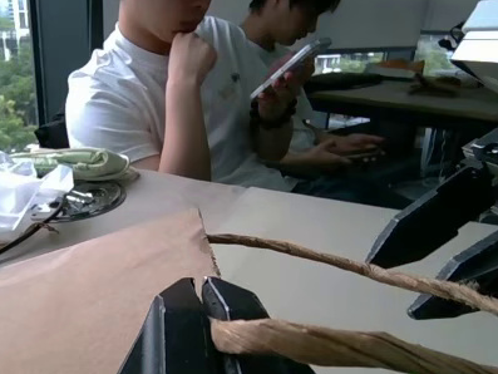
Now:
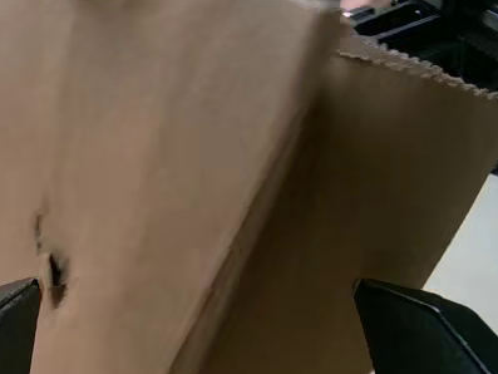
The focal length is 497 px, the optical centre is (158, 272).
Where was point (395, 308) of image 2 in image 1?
on the gripper
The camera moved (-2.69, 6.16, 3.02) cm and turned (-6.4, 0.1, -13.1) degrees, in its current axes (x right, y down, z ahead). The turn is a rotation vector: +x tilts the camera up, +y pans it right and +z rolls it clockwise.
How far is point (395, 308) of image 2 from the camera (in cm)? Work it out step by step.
In image 1: it moves with the camera, so can't triangulate
Depth by eye: about 8.8 cm
